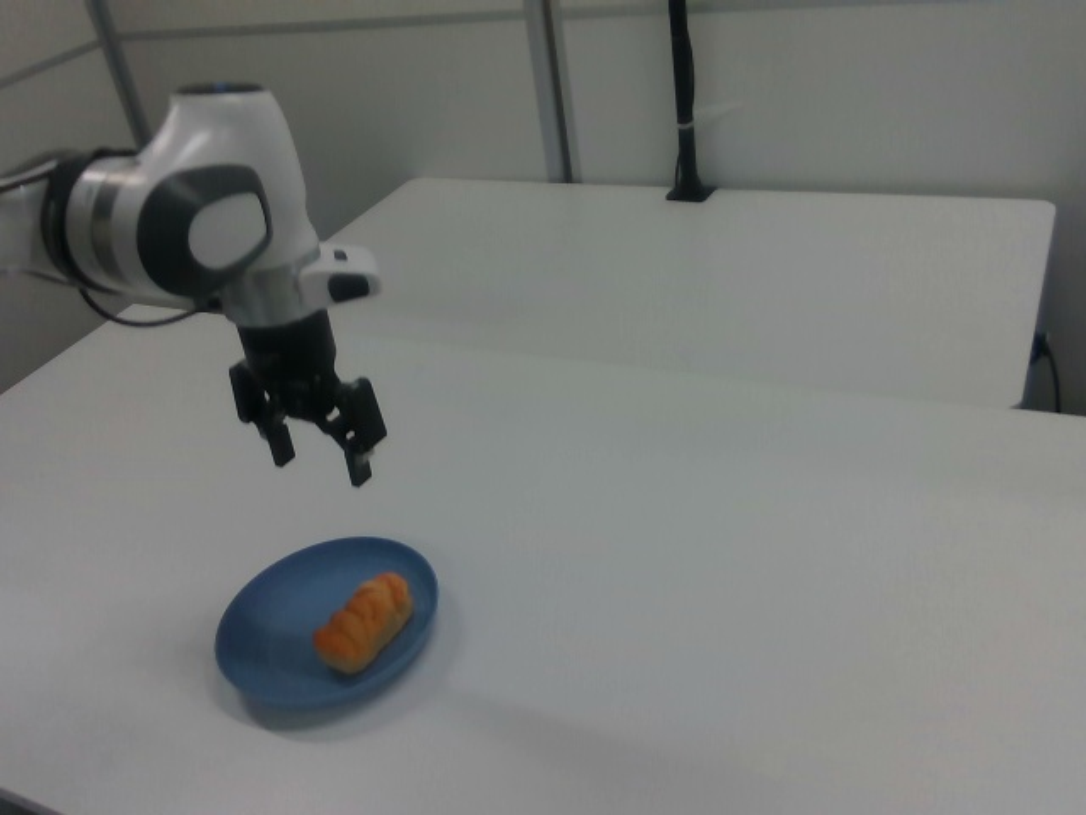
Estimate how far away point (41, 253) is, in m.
0.74
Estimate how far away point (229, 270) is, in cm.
74.1
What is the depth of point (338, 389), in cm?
87.0
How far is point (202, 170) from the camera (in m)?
0.72
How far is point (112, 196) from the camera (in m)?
0.70
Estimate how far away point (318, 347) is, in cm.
85.8
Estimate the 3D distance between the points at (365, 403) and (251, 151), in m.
0.23
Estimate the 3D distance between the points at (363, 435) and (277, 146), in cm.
24.5
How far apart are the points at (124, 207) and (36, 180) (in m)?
0.09
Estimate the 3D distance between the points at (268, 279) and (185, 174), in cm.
11.6
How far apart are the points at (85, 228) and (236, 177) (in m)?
0.11
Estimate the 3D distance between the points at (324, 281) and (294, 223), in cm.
5.1
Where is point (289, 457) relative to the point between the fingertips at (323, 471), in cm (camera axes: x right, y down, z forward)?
-3.6, -1.1, 2.1
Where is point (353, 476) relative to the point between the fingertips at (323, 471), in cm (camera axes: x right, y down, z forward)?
3.5, 0.2, -3.7
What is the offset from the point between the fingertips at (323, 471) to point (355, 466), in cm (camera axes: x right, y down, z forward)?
3.7, -0.7, -3.9
